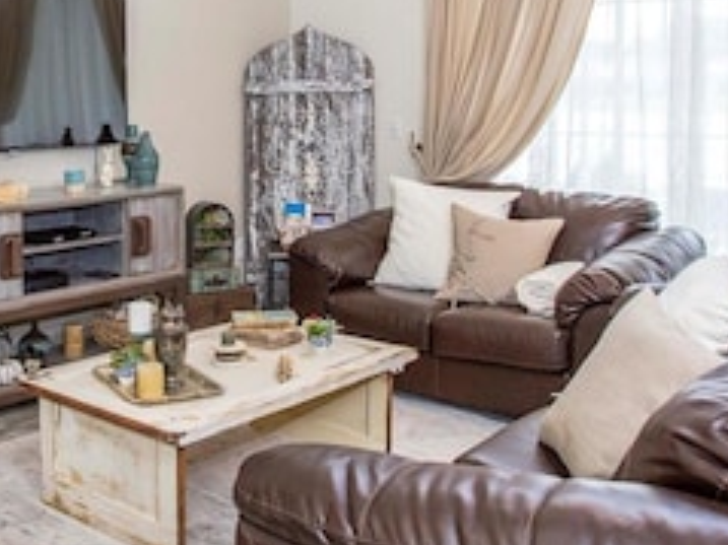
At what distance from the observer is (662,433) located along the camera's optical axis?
1.68 meters

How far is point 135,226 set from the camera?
459 centimetres

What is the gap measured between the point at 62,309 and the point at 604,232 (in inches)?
97.5

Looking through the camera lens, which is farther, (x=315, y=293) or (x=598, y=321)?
(x=315, y=293)

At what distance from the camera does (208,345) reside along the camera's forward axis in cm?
355

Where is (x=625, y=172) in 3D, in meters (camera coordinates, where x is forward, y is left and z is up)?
(5.06, -1.26, 0.52)

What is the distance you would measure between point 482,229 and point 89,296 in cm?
184

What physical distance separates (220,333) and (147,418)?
2.98 ft

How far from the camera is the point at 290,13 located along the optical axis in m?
6.04

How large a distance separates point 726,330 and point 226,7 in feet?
12.0

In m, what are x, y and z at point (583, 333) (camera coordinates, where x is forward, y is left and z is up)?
(4.05, -0.82, -0.21)

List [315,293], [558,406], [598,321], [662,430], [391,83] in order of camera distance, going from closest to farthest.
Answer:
[662,430] → [558,406] → [598,321] → [315,293] → [391,83]

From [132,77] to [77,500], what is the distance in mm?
2655

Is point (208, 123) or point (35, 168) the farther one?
point (208, 123)

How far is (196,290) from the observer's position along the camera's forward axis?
538cm

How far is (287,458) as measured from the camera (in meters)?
1.77

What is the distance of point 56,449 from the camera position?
3114mm

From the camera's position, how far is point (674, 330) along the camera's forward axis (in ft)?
8.09

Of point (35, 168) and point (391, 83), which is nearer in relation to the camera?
point (35, 168)

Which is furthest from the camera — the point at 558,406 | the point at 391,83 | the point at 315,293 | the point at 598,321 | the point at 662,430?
the point at 391,83

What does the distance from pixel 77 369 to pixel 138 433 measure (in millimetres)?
511

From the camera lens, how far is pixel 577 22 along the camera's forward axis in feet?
16.3

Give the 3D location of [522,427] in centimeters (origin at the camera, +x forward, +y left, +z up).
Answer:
(290, -42, -42)
